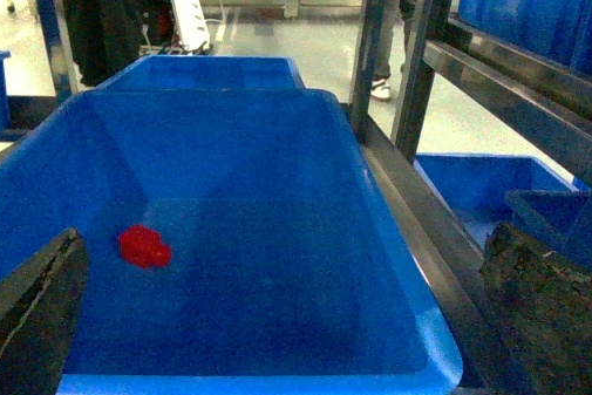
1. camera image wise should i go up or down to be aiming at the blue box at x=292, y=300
Down
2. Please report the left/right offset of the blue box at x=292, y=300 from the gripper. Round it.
4 centimetres to the right
